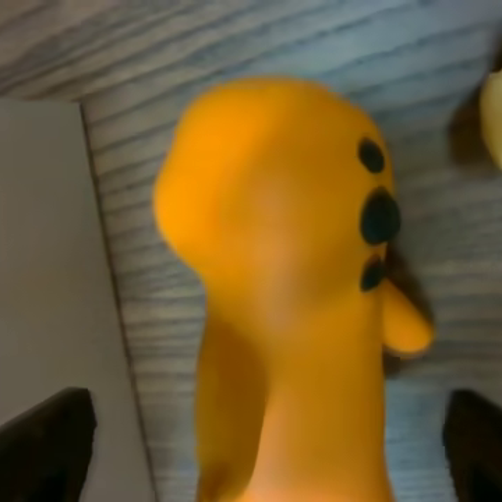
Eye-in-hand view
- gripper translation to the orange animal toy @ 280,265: 0.2 inches right, 1.0 inches up, 0.8 inches forward.
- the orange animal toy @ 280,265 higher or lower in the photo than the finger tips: Higher.
